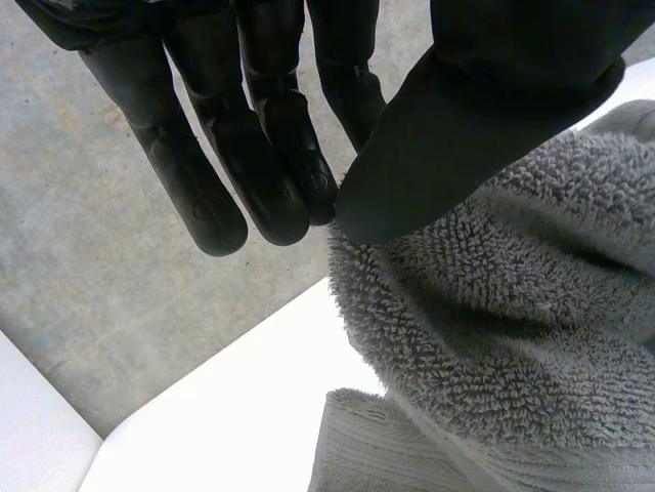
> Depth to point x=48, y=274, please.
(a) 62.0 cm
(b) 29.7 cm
a
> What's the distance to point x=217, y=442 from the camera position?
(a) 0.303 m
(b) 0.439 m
b
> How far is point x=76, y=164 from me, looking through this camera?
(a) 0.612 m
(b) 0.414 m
a
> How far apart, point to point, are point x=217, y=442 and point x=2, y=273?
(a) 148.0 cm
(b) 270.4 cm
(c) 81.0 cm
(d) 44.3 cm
d
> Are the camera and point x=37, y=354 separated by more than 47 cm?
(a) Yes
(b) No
a
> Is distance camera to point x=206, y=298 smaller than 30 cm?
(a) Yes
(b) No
b
